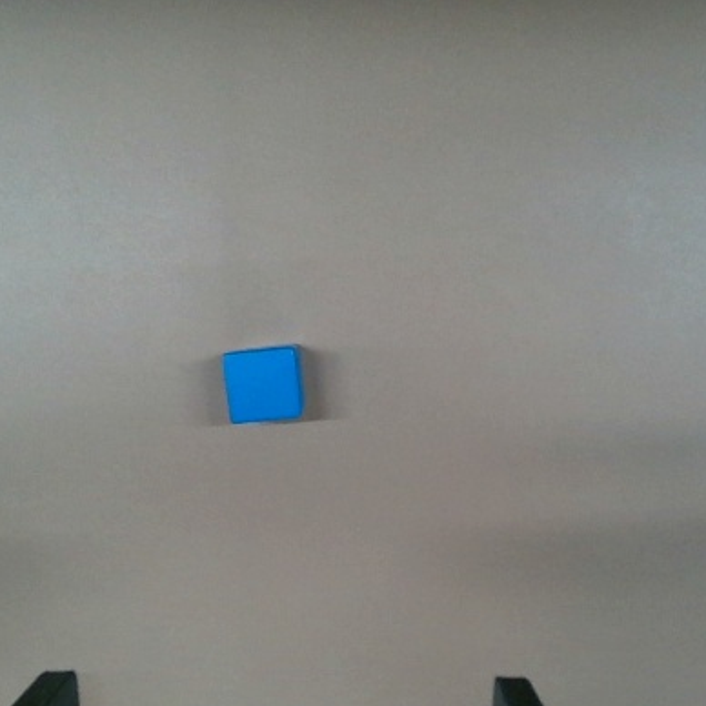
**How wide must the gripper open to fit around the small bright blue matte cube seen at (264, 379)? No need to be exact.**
In reality, the small bright blue matte cube seen at (264, 379) is 5 cm wide.

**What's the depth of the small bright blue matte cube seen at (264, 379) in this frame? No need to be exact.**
The z-distance from the camera to the small bright blue matte cube seen at (264, 379) is 48 cm.

